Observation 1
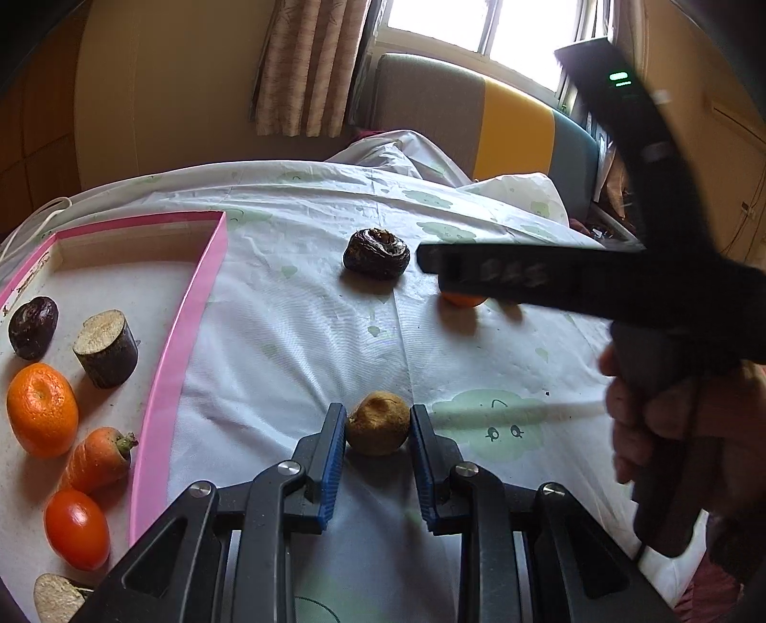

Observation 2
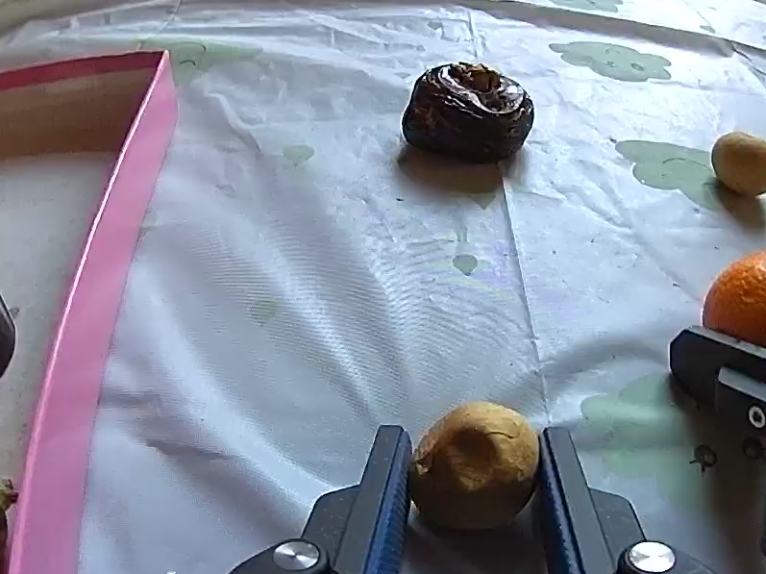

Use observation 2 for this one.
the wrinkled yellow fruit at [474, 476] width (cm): 2.4
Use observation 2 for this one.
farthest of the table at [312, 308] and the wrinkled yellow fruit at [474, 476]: table
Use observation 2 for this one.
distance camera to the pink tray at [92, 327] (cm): 11.7
